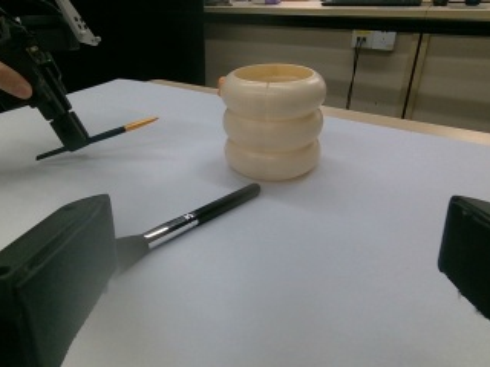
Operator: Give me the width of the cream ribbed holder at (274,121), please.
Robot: 9.5 cm
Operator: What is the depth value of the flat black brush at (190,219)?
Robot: 27.2 cm
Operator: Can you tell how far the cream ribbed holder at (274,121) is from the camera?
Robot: 30.0 cm
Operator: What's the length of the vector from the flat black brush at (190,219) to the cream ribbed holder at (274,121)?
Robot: 11.4 cm
